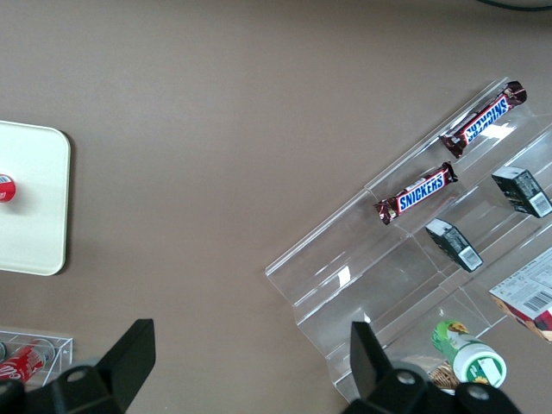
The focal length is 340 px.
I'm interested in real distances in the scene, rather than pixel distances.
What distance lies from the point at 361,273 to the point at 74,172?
1.745 ft

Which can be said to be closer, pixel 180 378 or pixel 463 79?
pixel 463 79

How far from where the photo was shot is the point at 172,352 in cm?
63.9

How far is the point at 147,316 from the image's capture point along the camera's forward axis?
24.88 inches

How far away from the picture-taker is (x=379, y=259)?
1.957 feet

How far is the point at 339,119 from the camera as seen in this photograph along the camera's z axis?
0.584 m

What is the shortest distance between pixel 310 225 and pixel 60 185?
0.442 metres

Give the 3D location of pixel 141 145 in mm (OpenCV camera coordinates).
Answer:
(-243, -103, 595)

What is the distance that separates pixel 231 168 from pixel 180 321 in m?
0.297

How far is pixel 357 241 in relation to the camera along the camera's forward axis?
23.68 inches

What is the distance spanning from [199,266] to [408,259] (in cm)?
37.4

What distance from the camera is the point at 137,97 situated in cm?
58.4

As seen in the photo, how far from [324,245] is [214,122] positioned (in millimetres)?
287

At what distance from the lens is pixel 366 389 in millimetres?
114

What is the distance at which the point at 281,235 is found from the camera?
0.610 metres

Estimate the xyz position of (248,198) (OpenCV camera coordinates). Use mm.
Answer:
(-57, -10, 603)

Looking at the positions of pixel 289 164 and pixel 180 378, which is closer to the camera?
pixel 289 164

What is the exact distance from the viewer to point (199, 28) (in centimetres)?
56.6

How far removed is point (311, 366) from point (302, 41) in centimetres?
57.8

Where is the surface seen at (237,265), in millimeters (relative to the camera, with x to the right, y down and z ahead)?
(-79, 110, 617)
